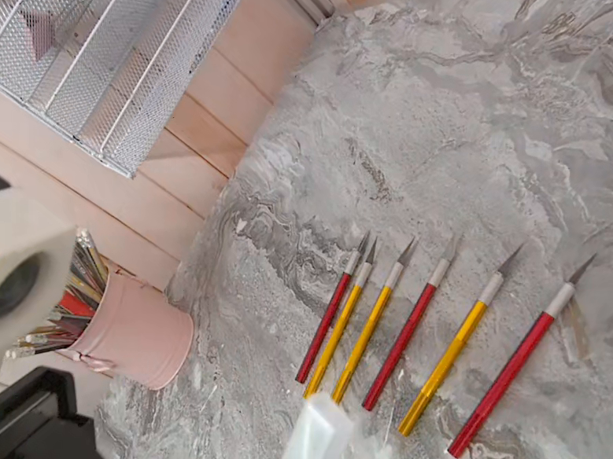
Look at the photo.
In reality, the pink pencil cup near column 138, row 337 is 11.1 centimetres wide.
